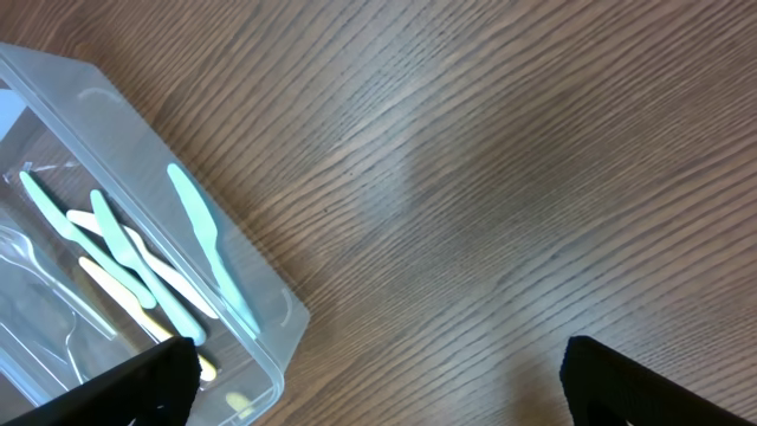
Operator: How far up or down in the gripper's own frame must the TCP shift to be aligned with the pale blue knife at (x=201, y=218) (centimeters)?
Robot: down: 7.2
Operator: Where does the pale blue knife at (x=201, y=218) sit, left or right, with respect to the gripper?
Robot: left
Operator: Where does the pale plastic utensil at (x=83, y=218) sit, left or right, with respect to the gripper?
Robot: left
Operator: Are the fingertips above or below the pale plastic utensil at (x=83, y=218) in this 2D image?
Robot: Below.
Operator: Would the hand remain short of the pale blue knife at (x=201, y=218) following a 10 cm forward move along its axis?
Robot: Yep.
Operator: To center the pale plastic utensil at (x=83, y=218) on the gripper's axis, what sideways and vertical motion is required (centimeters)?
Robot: left: 27.8; down: 8.3
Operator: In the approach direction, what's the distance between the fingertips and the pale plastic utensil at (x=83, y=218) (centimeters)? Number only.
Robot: 25.1
